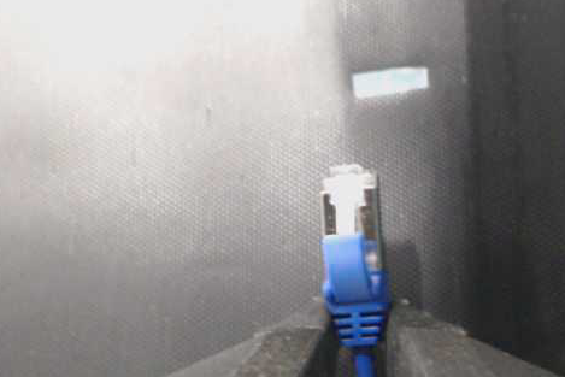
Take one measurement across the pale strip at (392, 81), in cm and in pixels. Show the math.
True size ≈ 1.7 cm
Opposite edges: (353, 86), (426, 77)
Size in pixels = √((426 − 353)² + (86 − 77)²) = 74 px
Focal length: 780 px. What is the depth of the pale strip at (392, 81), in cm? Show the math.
Depth = focal length × true size / size in pixels = 780 × 1.7 / 74 = 17.9 cm
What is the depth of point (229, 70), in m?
0.189
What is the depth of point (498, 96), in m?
0.180
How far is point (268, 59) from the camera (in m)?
0.189
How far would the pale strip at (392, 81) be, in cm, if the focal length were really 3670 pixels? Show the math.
Depth = focal length × true size / size in pixels = 3670 × 1.7 / 74 = 84.3 cm
